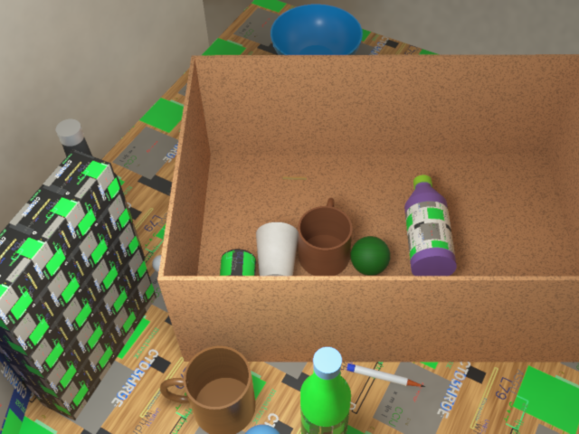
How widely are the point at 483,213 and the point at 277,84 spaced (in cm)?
39.7

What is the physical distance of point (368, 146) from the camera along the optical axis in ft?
3.960

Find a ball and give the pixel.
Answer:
(370, 256)

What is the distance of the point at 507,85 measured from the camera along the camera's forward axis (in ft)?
3.578

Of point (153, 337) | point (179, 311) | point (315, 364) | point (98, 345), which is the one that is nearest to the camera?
point (315, 364)

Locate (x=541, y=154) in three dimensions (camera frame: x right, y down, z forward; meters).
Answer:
(0.442, -0.110, 1.215)

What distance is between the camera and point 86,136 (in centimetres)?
144.5

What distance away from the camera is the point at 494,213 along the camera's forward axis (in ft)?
3.737

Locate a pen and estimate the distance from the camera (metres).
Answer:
(382, 375), 0.965 metres

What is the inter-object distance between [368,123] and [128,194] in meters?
0.421

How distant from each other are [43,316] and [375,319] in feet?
1.314

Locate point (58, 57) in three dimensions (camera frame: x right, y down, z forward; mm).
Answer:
(-422, -292, 1281)

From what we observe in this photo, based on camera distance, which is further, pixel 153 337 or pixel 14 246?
pixel 153 337

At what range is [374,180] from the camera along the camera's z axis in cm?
118.7

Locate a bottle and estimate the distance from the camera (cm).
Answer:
[325, 396], 77.8 cm

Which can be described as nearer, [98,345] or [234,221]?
[98,345]

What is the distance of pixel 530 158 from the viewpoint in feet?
3.968

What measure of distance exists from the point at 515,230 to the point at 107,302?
25.27 inches

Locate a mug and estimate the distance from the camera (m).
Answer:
[324, 234], 1.115 m

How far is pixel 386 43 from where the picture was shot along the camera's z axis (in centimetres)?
140.6

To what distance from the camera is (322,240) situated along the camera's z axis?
1.109 meters
